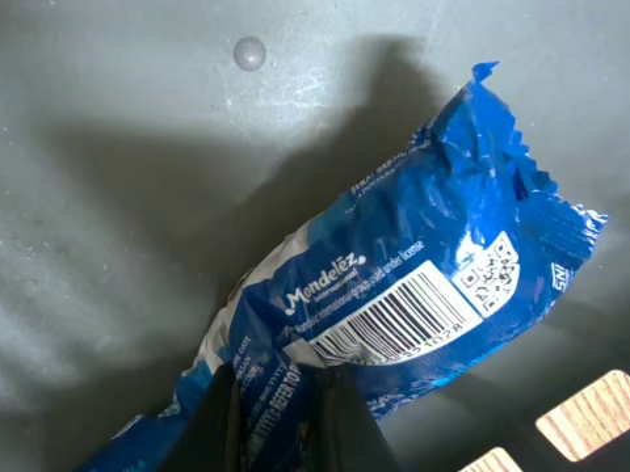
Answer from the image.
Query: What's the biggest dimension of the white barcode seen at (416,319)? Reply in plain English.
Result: Estimated 2.4 cm.
